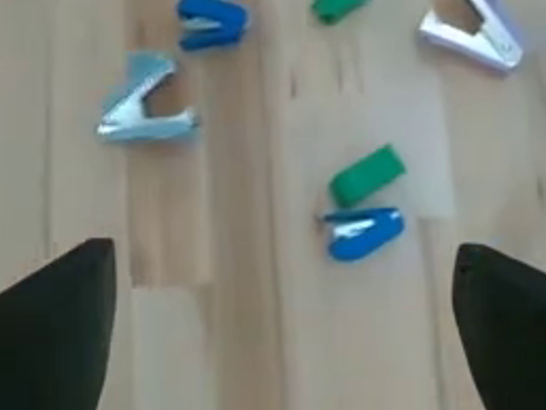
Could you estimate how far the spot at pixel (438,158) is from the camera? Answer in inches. That's 14.9 in.
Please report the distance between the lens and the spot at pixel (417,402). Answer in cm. 36.4 cm from the camera.
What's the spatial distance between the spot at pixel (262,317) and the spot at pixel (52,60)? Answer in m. It comes to 0.187 m.
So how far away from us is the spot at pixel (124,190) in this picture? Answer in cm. The depth is 37.6 cm.
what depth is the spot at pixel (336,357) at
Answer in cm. 36.6 cm or so.
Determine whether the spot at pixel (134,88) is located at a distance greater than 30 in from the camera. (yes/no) no
